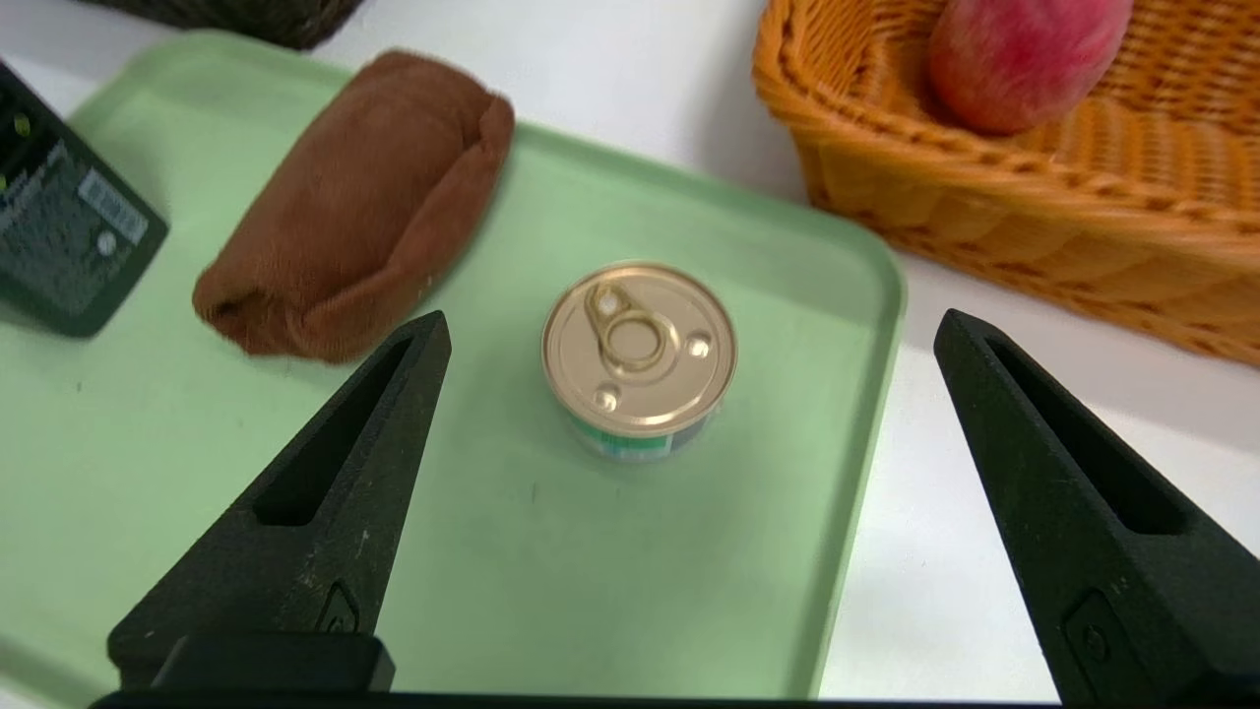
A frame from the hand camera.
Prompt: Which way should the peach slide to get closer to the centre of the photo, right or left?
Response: Left.

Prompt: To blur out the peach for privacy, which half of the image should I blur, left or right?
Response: Right.

